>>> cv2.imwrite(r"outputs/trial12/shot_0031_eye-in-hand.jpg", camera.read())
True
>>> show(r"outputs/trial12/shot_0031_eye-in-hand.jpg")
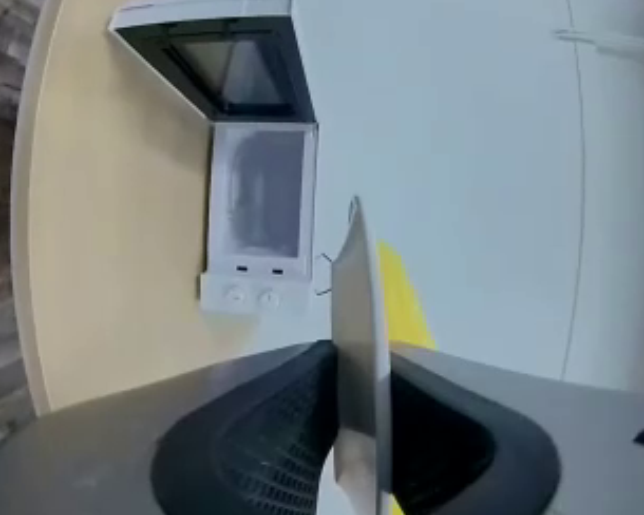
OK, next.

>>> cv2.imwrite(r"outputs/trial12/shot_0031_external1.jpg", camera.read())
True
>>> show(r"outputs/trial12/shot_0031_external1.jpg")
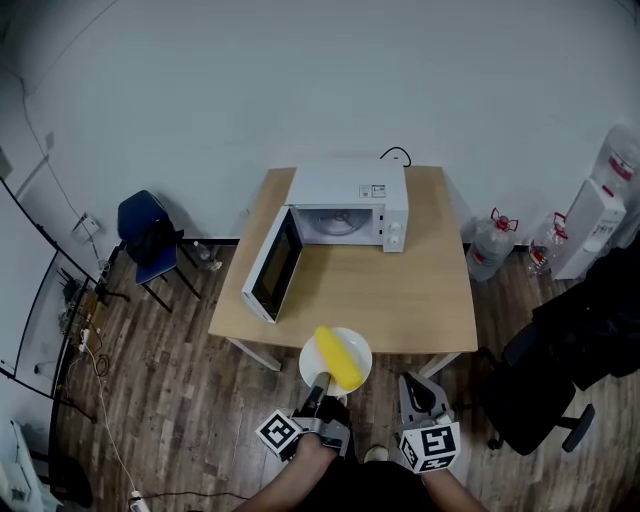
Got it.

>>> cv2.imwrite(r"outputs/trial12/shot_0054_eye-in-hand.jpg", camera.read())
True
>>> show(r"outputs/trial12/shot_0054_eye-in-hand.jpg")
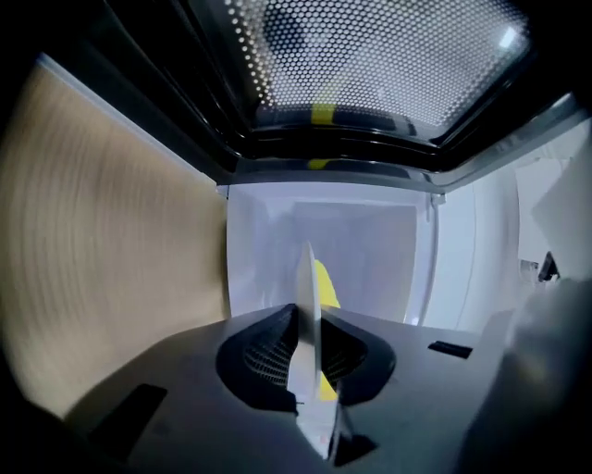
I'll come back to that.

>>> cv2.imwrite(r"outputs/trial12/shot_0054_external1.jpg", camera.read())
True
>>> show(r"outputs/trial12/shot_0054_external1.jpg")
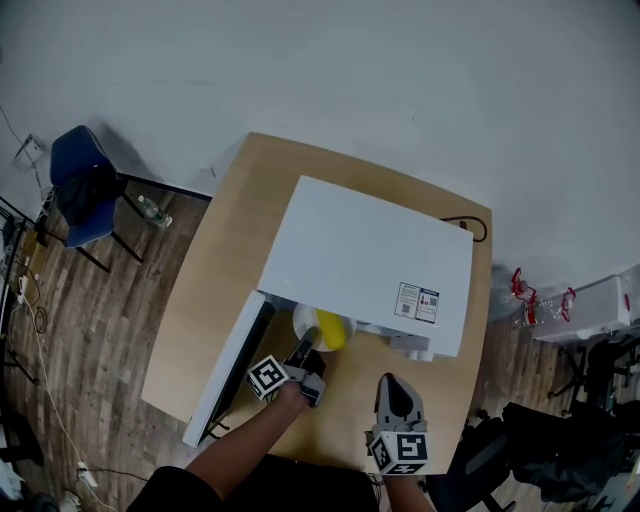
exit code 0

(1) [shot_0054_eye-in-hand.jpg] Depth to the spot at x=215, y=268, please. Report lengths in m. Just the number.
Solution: 0.125
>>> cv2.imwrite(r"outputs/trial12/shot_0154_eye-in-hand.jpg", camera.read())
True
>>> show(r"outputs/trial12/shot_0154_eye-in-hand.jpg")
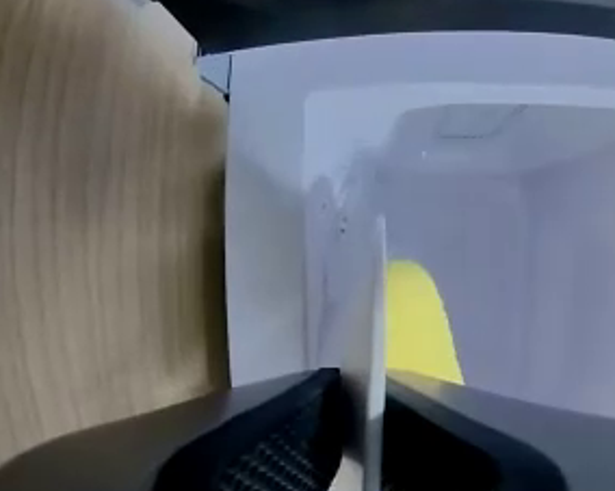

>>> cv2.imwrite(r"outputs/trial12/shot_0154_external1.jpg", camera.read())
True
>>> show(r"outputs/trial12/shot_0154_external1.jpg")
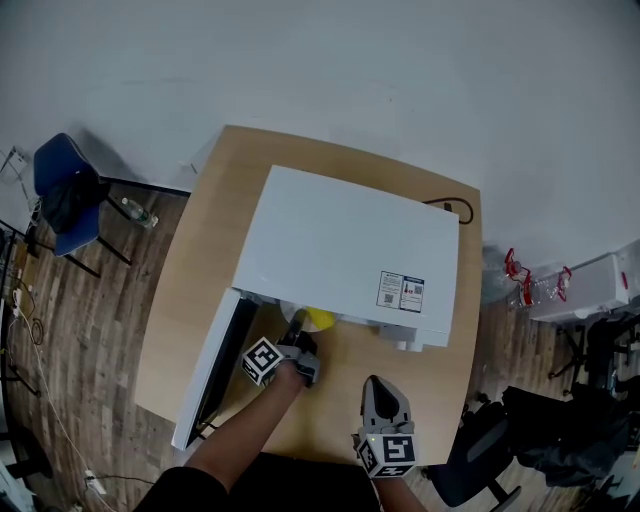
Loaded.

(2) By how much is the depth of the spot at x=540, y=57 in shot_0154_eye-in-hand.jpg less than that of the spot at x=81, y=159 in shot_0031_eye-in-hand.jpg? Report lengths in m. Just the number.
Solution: 0.223
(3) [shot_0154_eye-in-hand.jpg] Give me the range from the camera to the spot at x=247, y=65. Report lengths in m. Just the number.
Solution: 0.099
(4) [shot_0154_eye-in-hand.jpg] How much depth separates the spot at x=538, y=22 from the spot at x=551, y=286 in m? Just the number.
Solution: 0.201
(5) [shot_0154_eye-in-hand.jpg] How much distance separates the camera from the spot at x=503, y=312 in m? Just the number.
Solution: 0.310
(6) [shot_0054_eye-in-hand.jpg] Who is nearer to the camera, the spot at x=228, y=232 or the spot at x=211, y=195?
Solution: spot at x=211, y=195
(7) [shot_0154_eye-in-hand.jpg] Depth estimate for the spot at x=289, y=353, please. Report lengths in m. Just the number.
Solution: 0.112
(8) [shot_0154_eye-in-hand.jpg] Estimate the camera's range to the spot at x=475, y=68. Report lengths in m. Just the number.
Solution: 0.082
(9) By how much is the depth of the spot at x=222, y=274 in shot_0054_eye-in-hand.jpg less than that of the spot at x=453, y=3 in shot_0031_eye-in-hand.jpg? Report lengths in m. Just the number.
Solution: 0.806
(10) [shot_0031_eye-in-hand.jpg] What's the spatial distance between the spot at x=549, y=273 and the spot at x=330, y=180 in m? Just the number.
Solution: 0.976
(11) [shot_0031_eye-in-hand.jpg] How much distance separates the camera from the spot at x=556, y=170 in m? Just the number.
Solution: 1.063
